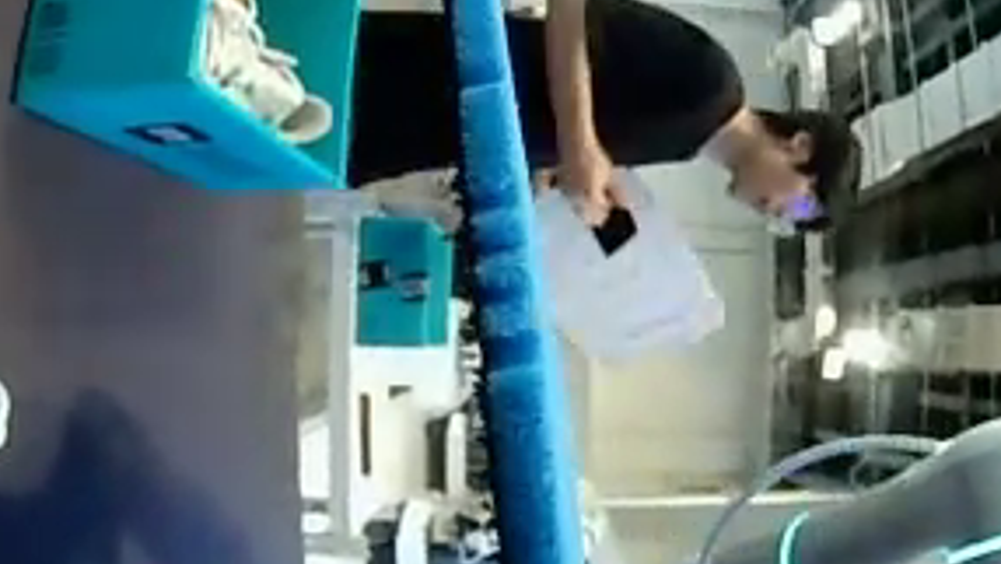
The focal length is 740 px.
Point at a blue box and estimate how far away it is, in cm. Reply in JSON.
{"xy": [400, 250], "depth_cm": 157.6}
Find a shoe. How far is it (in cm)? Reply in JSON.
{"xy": [246, 64], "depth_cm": 53.0}
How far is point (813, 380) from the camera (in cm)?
847.1
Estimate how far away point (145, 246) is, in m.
0.558
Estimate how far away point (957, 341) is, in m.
6.750
